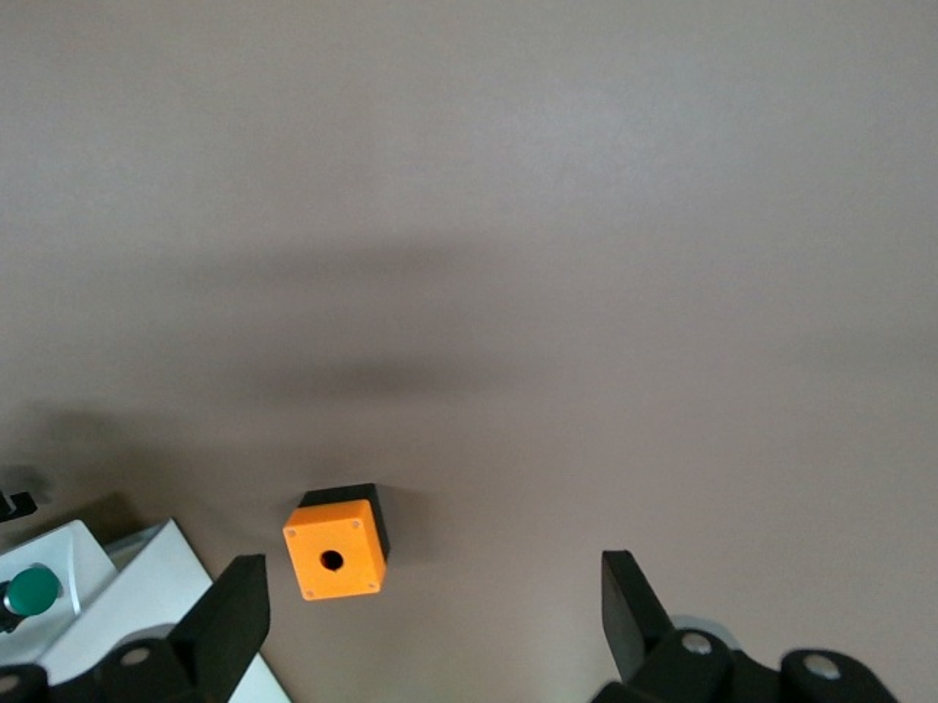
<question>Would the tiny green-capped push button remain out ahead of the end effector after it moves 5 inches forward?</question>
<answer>Yes</answer>
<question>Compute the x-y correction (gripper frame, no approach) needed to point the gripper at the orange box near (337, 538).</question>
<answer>Left 4.1 inches; down 5.5 inches</answer>
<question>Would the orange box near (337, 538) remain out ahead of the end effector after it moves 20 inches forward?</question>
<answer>No</answer>
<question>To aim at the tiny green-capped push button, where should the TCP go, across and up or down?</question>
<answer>Left 12.8 inches; down 6.0 inches</answer>
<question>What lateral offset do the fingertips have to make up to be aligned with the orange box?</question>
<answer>Left 4.1 inches</answer>
